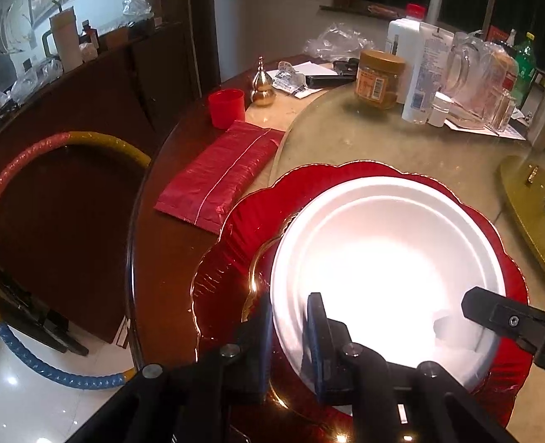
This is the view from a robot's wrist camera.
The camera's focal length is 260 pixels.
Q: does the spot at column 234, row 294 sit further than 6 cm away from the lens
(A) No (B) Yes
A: (B)
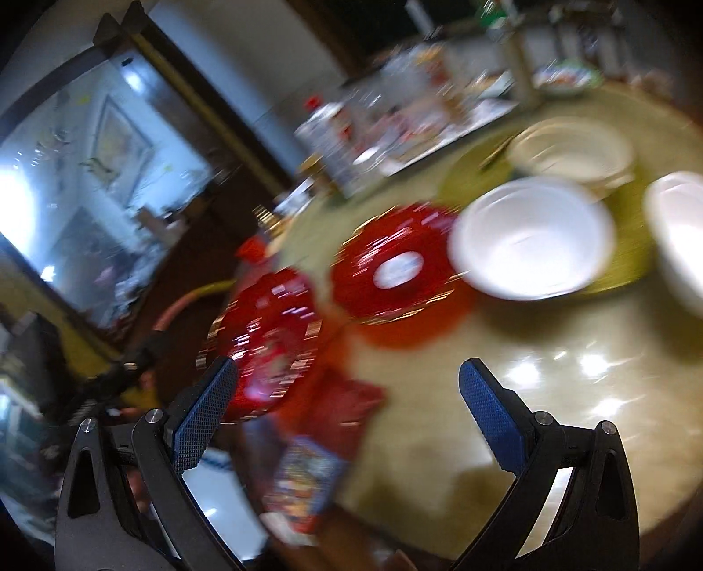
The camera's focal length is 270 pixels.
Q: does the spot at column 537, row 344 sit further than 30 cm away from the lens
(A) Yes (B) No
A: (B)
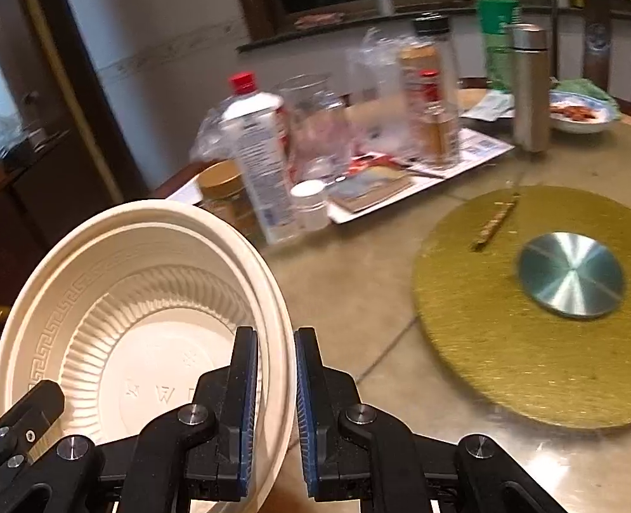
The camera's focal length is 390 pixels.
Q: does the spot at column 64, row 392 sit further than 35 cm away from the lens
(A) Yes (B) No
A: (B)
